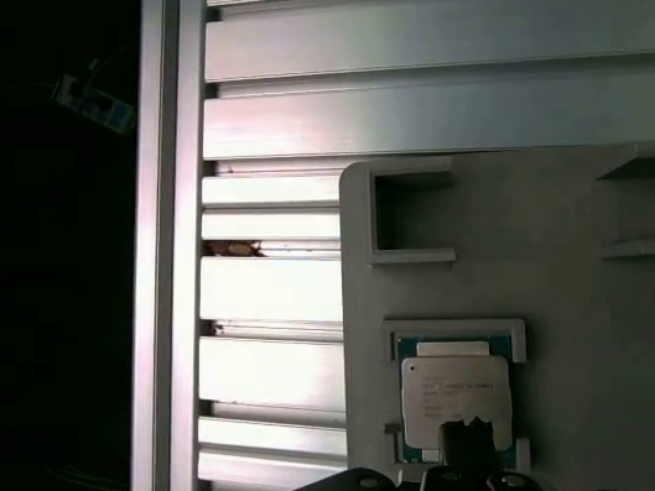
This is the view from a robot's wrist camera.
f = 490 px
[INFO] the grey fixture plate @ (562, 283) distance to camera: 7.6 inches.
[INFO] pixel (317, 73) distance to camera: 9.1 inches.
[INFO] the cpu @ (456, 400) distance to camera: 7.5 inches.
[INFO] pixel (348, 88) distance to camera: 9.0 inches.
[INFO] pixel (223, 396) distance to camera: 9.1 inches.
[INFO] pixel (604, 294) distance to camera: 7.5 inches.
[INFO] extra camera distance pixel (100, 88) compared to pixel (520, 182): 42.9 inches.
